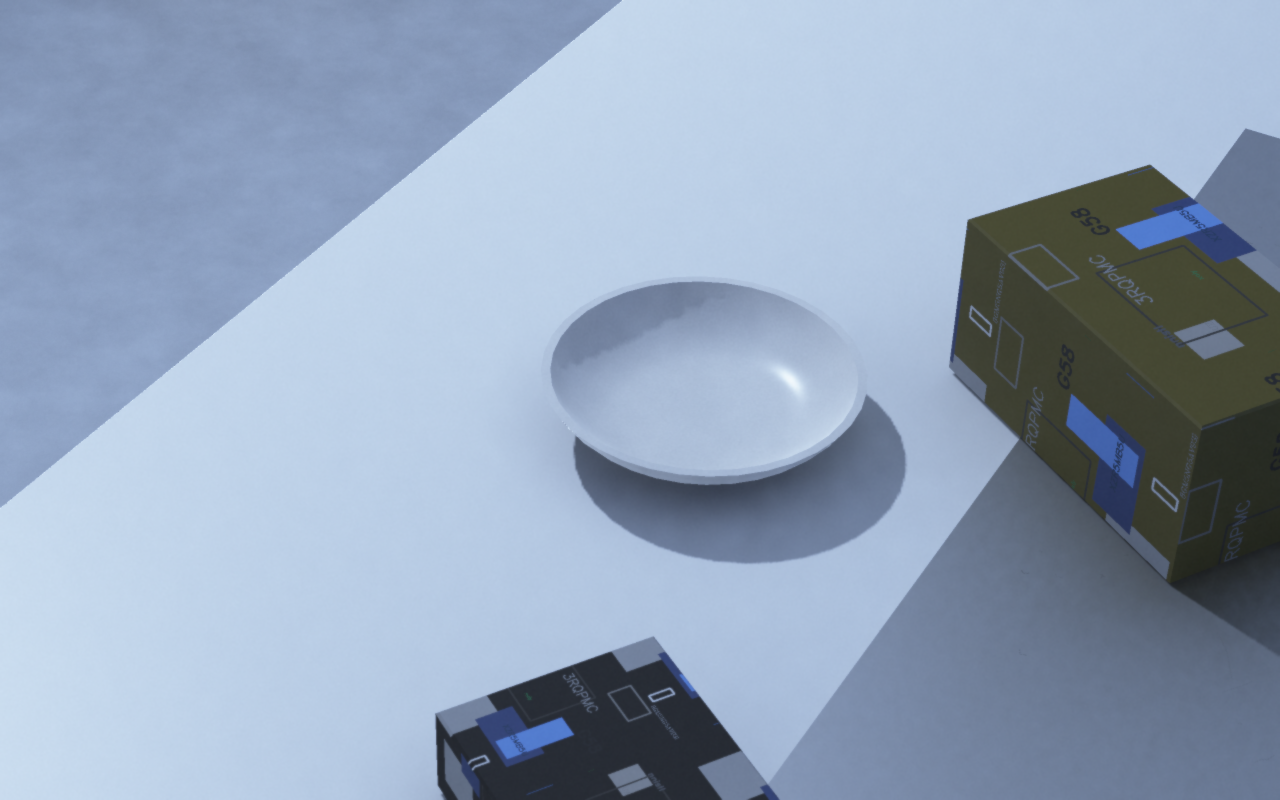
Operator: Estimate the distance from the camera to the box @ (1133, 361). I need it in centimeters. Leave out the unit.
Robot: 77.0
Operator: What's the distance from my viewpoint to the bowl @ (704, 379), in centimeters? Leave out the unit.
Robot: 85.3
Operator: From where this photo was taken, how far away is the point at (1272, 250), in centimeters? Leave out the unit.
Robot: 92.6
